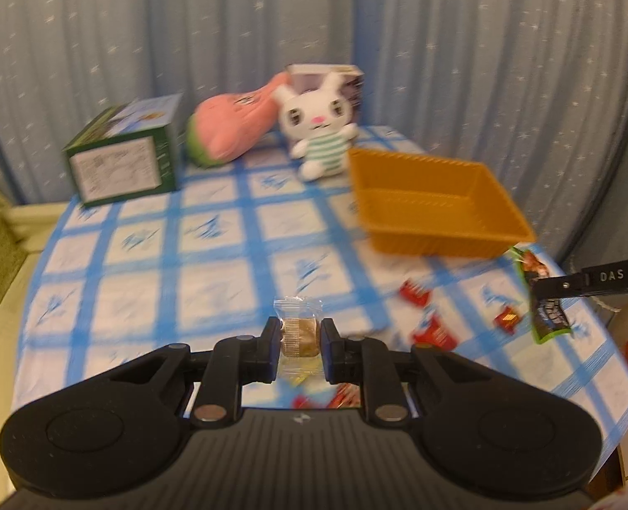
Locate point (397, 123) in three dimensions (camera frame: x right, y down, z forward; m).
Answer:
(0.244, -0.379, 0.818)

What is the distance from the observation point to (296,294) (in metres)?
0.363

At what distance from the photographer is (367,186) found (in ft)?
1.729

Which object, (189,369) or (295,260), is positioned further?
(295,260)

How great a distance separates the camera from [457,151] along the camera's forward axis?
836 mm

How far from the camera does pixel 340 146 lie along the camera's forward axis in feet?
1.712

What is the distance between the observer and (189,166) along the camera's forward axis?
578 millimetres

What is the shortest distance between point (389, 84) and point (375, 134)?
6.50 inches

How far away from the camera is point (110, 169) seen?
1.424 feet

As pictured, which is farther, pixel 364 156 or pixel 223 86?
pixel 223 86

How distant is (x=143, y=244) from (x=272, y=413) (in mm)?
420

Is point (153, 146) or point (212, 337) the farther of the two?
point (153, 146)

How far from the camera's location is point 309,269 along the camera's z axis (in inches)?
15.47

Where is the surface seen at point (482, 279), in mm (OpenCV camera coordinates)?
(241, 35, 395)

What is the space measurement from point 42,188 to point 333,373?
133.1 centimetres

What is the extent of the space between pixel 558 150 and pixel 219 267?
1.248 meters

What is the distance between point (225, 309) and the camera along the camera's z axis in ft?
1.116
